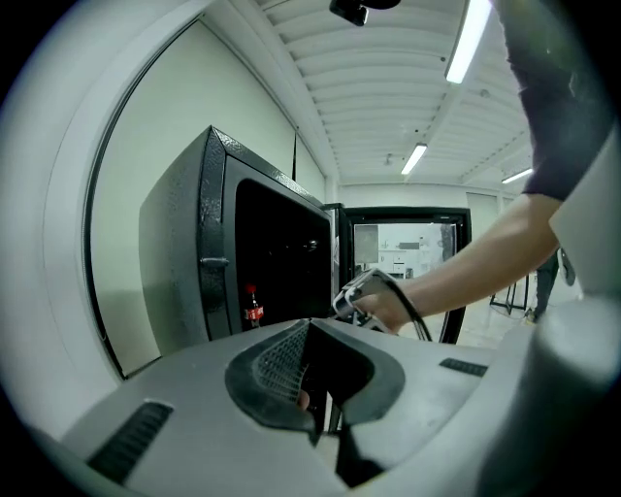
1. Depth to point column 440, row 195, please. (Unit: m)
3.092 m.
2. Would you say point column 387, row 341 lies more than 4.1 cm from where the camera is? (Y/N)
Y.
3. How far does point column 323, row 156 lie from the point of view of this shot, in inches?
98.0 in.
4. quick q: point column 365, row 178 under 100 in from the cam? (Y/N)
N.
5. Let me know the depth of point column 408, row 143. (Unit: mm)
2082 mm.
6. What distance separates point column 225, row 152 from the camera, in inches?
4.1 in.
